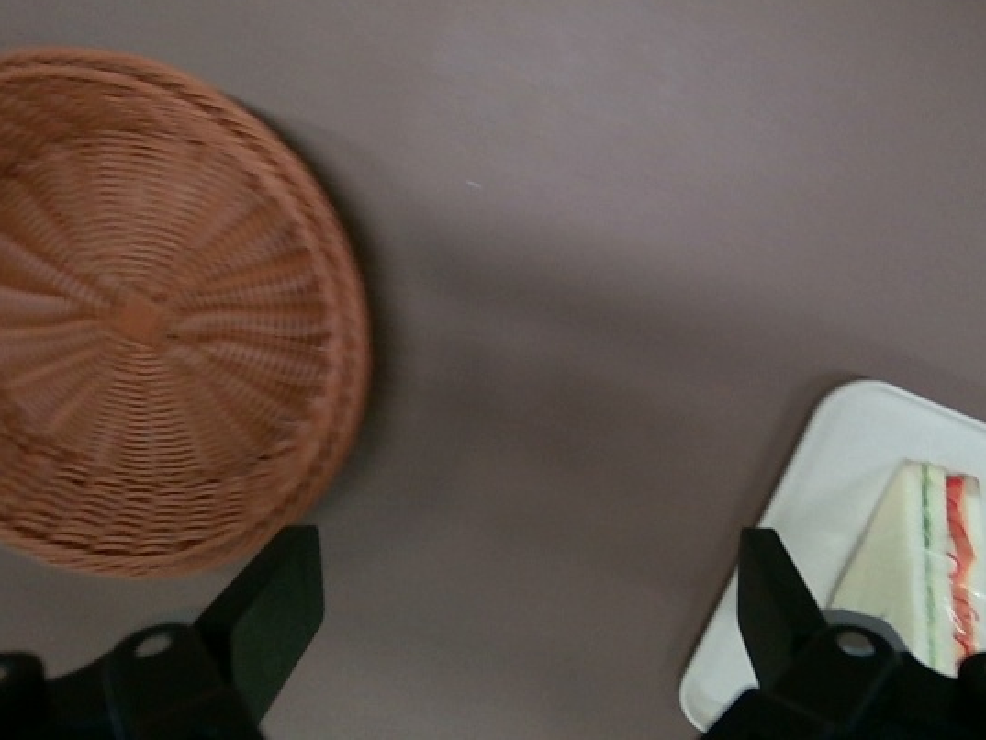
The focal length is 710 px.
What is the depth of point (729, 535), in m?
0.461
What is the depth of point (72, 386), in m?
0.433
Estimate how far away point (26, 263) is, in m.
0.418
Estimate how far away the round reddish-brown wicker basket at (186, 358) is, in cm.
40.0
